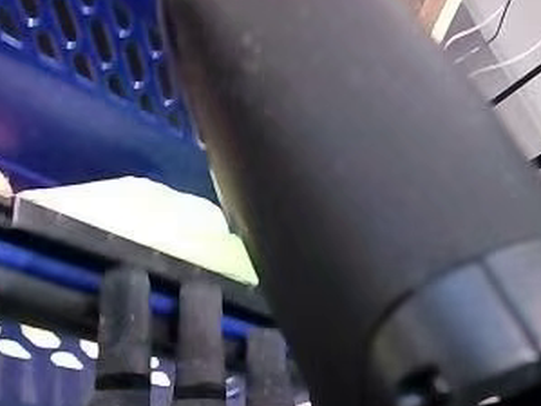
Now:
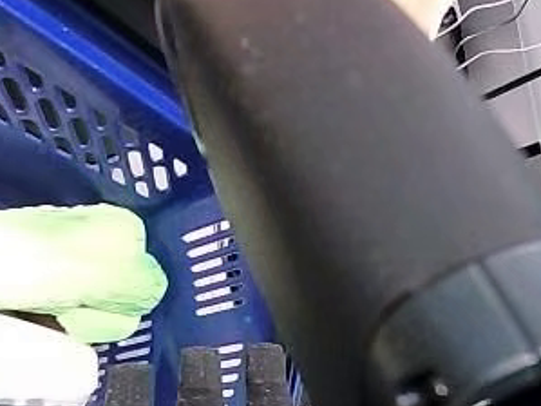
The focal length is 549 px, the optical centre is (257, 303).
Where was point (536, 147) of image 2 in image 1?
out of view
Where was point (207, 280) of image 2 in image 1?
hidden
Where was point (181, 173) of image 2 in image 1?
hidden
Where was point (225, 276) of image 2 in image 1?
hidden
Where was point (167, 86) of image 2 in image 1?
hidden
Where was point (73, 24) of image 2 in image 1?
out of view
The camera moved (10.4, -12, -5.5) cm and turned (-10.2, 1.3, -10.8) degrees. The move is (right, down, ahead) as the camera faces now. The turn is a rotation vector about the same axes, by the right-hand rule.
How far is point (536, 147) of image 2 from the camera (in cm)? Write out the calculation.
Same point in image 1: out of view, so can't triangulate
Depth by eye ≈ 162.6 cm
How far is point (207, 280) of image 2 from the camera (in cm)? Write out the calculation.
Same point in image 1: hidden, so can't triangulate
Depth by eye ≈ 52.2 cm
